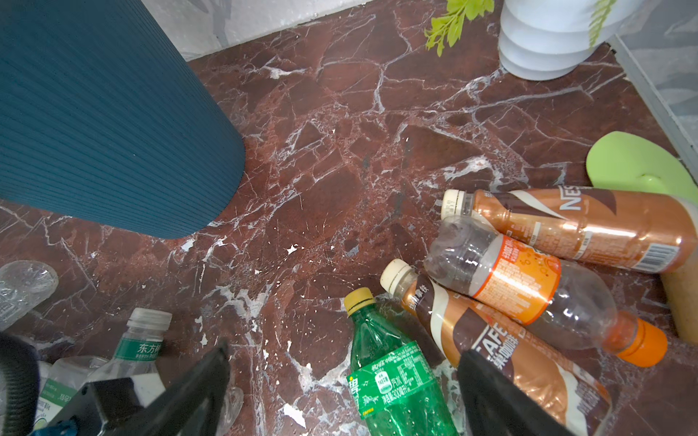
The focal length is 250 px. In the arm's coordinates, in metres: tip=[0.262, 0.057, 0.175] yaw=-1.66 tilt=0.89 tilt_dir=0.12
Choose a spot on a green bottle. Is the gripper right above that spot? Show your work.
Green bottle: pixel (396, 377)
Where the gripper would land: (379, 342)
Gap right in the picture ≈ 0.013 m
Gap up in the picture ≈ -0.023 m
Picture right, in the arm's axes = (cos(yaw), sin(yaw)) = (cos(-1.66), sin(-1.66)) = (-0.089, -0.996)
Picture up, in the arm's axes = (-sin(yaw), cos(yaw)) = (0.996, -0.089)
Move = gap right × picture right + gap up × picture up = 0.013 × (-0.089, -0.996) + (-0.023) × (0.996, -0.089) = (-0.024, -0.011) m
New position = tip + move = (0.262, 0.057) + (-0.024, -0.011) = (0.238, 0.046) m
Distance to move = √((-0.024)² + (-0.011)²) = 0.026 m
Lined up (within 0.02 m)? 0.026 ≥ 0.02, so no
